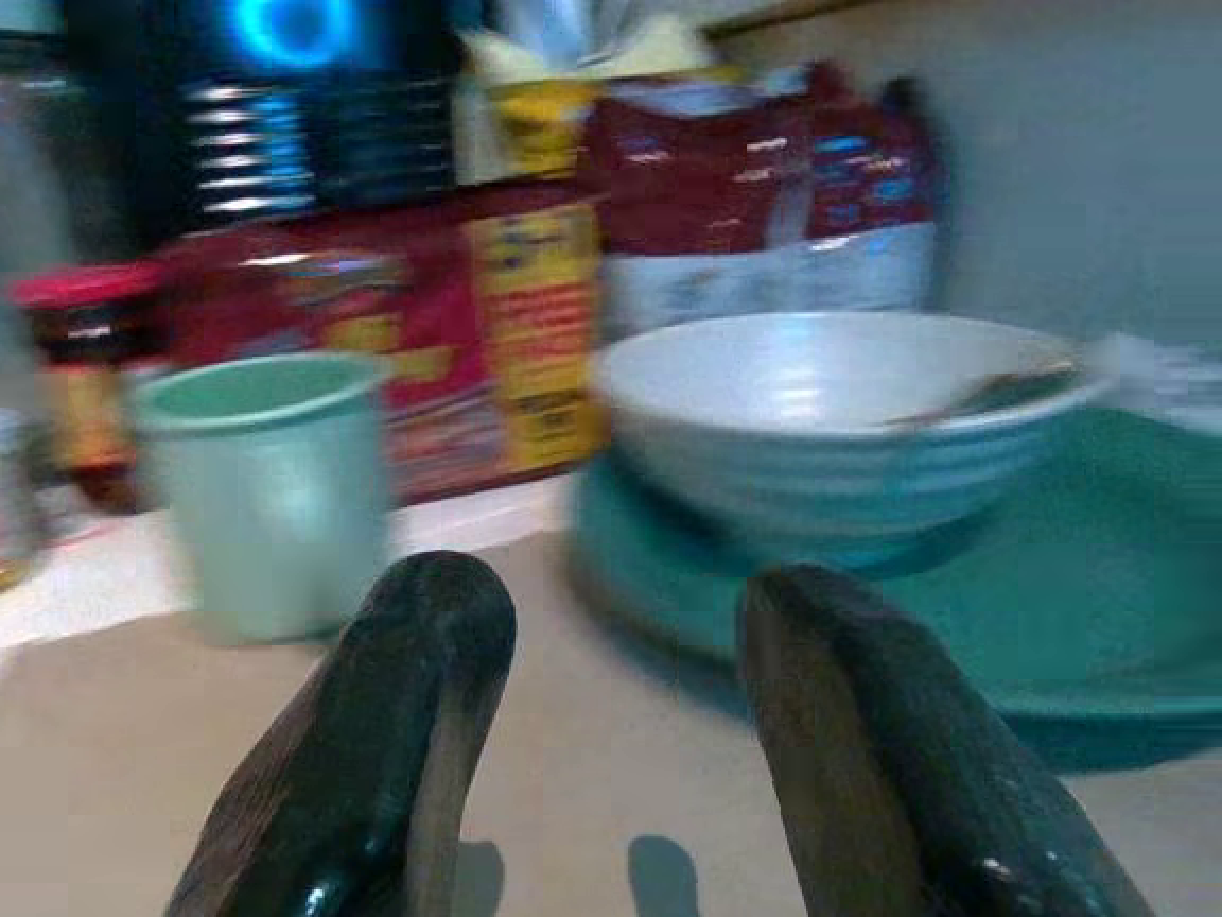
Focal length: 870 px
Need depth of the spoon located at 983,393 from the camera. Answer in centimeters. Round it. It's 31 centimeters away.
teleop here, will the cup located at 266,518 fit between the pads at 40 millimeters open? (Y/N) N
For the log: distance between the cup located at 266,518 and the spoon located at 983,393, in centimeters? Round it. My estimate is 25 centimeters.
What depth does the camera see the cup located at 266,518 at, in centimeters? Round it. Its depth is about 26 centimeters.
